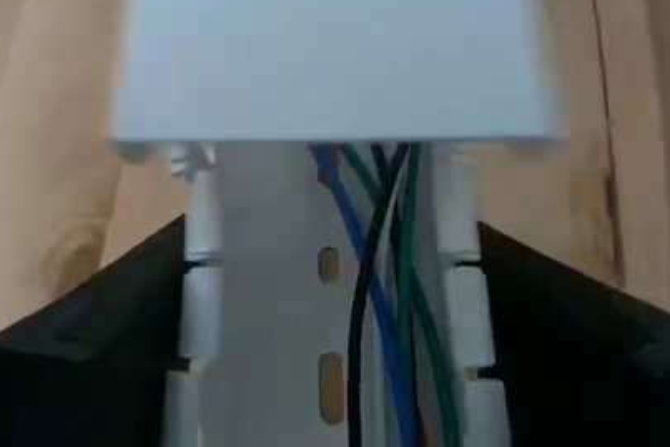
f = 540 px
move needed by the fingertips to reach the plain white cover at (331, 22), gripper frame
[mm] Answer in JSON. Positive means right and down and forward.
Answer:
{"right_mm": -2, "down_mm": -45, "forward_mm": -9}
